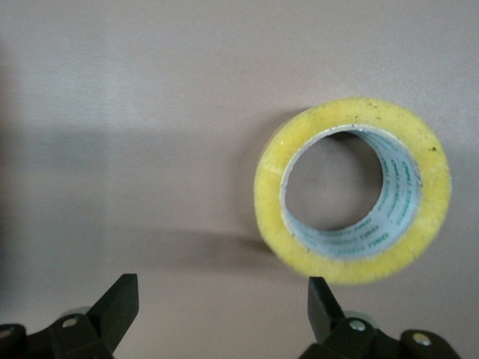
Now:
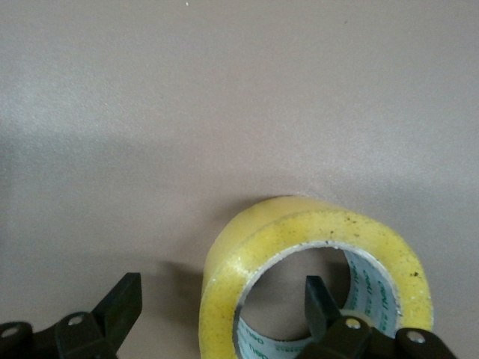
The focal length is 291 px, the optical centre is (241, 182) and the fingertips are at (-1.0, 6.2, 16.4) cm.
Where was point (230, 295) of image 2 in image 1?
[276, 172]
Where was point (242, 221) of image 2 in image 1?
[284, 123]
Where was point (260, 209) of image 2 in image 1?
[297, 114]
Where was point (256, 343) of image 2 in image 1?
[302, 227]
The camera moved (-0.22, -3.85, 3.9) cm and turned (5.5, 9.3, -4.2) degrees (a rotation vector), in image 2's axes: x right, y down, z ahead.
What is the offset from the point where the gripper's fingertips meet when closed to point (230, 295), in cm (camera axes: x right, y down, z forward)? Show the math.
Match in image 1: (276, 172)
Lens distortion: small
Corrected for the turn = (276, 172) rotated by (-5.5, -9.3, 4.2) degrees = (228, 201)
Parallax in y = 201 - 295 = -94 px
Pixels from centre = 201 - 182 = 19 px
Depth = (focal length * move down - pixels from centre * move ahead) / parallax = (291 * (-3.85) - 19 * 3.9) / (-94) = (-1120.35 - 74.1) / (-94) = -1194.45 / (-94) = 12.7 cm
Right of the camera = (x - centre x) * depth / focal length = (230 - 241) * 12.7 / 291 = -0.5 cm
Down from the camera = (y - centre y) * depth / focal length = (295 - 182) * 12.7 / 291 = 4.9 cm
Offset = (right, down, depth) - fingertips = (-0.5, 4.9, 12.7) - (-1.0, 6.2, 16.4) = (0.5, -1.3, -3.7) cm
Between the fingers? maybe
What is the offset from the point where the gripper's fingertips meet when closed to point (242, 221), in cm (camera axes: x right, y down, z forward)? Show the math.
Match in image 1: (284, 123)
Lens distortion: small
Corrected for the turn = (284, 123) rotated by (-5.5, -9.3, 4.2) degrees = (239, 154)
Parallax in y = 154 - 221 = -67 px
Pixels from centre = 154 - 182 = -28 px
Depth = (focal length * move down - pixels from centre * move ahead) / parallax = (291 * (-3.85) - (-28) * 3.9) / (-67) = (-1120.35 - (-109.2)) / (-67) = -1011.15 / (-67) = 15.1 cm
Right of the camera = (x - centre x) * depth / focal length = (242 - 241) * 15.1 / 291 = 0.1 cm
Down from the camera = (y - centre y) * depth / focal length = (221 - 182) * 15.1 / 291 = 2.0 cm
Offset = (right, down, depth) - fingertips = (0.1, 2.0, 15.1) - (-1.0, 6.2, 16.4) = (1.1, -4.2, -1.3) cm
Between the fingers? no
